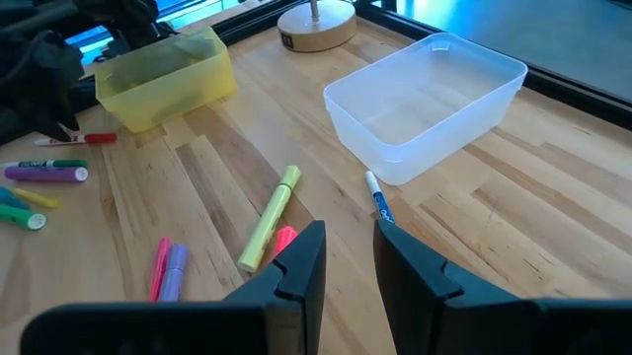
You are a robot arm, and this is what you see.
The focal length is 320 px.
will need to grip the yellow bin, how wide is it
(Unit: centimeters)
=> 17.9 cm
